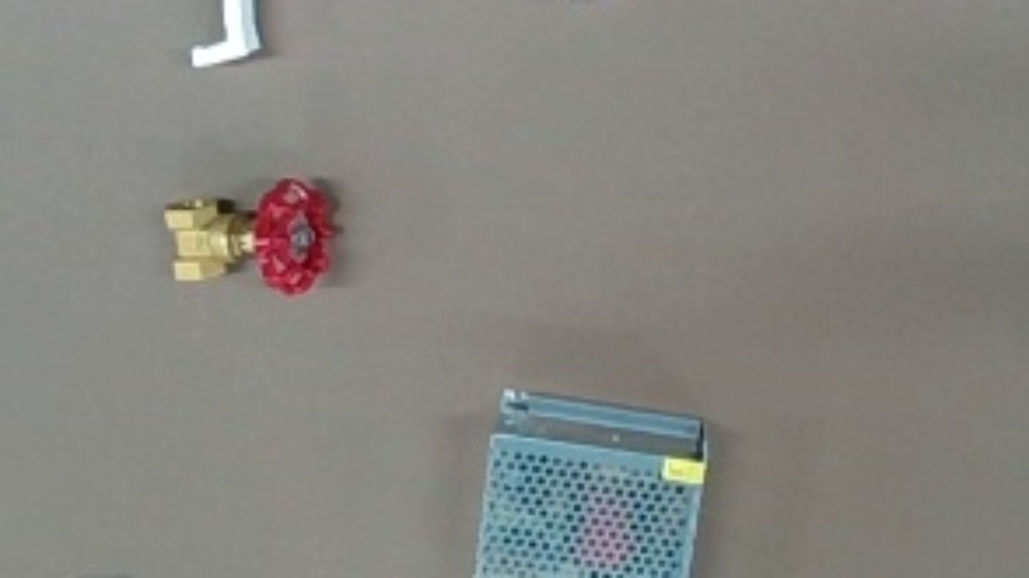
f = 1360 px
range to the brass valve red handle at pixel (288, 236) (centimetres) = 60.4
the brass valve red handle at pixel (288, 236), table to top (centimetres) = 4.2
